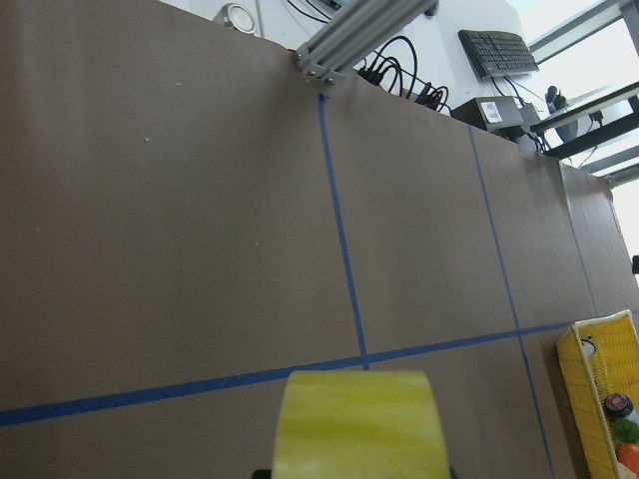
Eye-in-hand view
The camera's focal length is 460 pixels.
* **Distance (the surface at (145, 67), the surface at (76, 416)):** 322 millimetres
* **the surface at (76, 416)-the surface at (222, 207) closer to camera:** the surface at (76, 416)
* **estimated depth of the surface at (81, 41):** 419 millimetres
